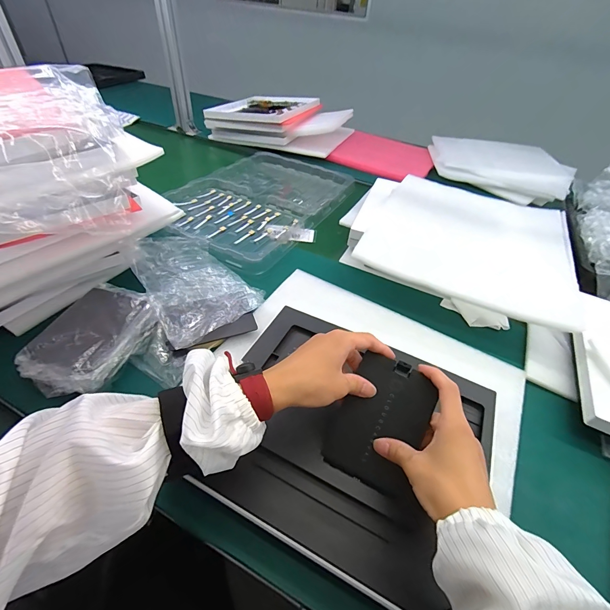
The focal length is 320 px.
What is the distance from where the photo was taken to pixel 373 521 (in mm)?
298

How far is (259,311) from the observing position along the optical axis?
0.493 metres

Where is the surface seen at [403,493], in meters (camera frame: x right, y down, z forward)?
(0.093, 0.178, 0.306)

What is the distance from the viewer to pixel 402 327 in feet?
1.623

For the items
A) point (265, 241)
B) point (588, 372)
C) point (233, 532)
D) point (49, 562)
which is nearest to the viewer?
point (49, 562)

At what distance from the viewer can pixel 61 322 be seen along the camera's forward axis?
40.5 cm

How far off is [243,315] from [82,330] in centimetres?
19.9

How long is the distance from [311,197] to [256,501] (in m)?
0.678

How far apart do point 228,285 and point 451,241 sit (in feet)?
1.296

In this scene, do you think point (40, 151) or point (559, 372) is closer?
point (40, 151)

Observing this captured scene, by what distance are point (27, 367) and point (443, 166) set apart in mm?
1009

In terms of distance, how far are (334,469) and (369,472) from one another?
0.035 m

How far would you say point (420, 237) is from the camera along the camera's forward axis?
1.891ft

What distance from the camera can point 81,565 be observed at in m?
0.221

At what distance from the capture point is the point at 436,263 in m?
0.529

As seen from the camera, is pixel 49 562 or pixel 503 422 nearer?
pixel 49 562

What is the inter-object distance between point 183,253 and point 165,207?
0.255ft

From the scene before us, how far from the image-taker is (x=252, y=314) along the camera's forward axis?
1.558 ft

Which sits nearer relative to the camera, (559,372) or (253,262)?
(559,372)

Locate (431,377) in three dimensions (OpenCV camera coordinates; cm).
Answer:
(12.3, 7.1, 31.5)

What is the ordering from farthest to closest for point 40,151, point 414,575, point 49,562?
point 40,151 > point 414,575 > point 49,562

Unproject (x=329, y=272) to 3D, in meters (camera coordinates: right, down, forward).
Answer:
(0.045, -0.061, 0.599)

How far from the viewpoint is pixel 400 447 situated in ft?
0.994
